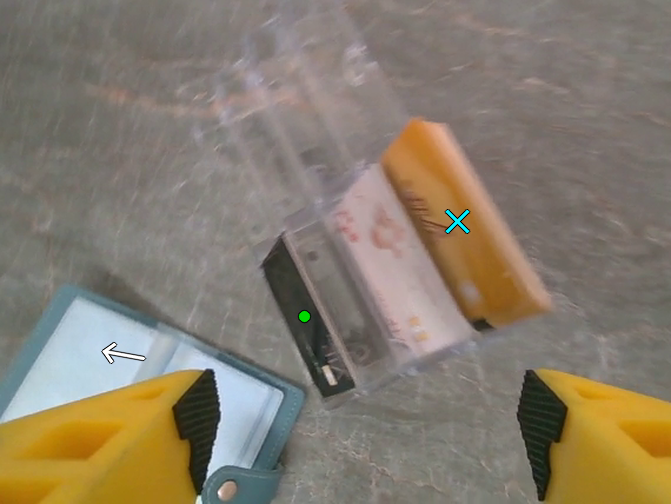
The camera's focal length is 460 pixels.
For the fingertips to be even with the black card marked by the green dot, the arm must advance 5.1 inches.
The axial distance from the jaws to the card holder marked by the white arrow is 5.3 inches.
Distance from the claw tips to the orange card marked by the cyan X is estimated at 4.2 inches.
